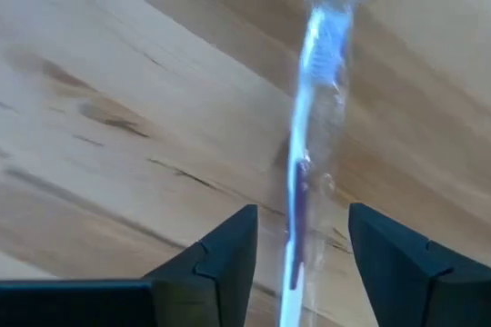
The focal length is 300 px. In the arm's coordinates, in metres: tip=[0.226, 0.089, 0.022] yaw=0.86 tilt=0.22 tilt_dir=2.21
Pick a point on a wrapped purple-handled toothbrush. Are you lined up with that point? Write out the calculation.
Wrapped purple-handled toothbrush: pixel (304, 163)
Going straight down, the gripper lands at: (299, 190)
Error right in the picture: about 0.002 m
Error up in the picture: about 0.014 m
Picture right, in the arm's axes = (cos(yaw), sin(yaw)) = (cos(0.86), sin(0.86)) = (0.652, 0.758)
Picture up, in the arm's axes = (-sin(yaw), cos(yaw)) = (-0.758, 0.652)
Move = error right * picture right + error up * picture up = 0.002 * (0.652, 0.758) + 0.014 * (-0.758, 0.652) = (-0.009, 0.011) m
New position = tip + move = (0.226, 0.089) + (-0.009, 0.011) = (0.217, 0.100) m
Distance to move = sqrt((-0.009)^2 + 0.011^2) = 0.014 m
Lined up (within 0.02 m)? 0.014 < 0.02, so yes
